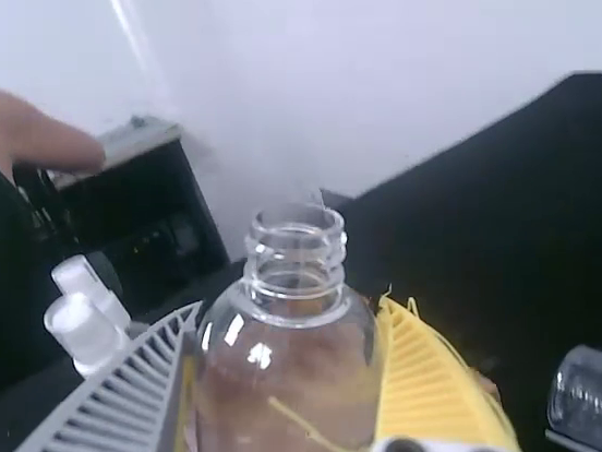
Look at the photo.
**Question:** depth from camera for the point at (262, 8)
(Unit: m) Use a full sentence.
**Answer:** The distance from the camera to the point at (262, 8) is 1.149 metres.

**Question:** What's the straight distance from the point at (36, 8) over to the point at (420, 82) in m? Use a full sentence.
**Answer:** In the real scene, the point at (36, 8) and the point at (420, 82) are separated by 1.221 metres, point to point.

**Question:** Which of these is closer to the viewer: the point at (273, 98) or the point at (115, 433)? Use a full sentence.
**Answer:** Between the point at (273, 98) and the point at (115, 433), the one that comes first in depth is the point at (115, 433).

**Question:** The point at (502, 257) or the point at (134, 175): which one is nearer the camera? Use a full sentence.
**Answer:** Measured from the camera, the closer of the point at (502, 257) and the point at (134, 175) is the point at (502, 257).

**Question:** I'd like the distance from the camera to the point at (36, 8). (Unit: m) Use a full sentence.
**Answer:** The point at (36, 8) has a depth from the camera of 1.464 metres.

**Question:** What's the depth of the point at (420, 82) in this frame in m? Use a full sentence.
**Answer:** The range from the camera to the point at (420, 82) is 0.931 metres.

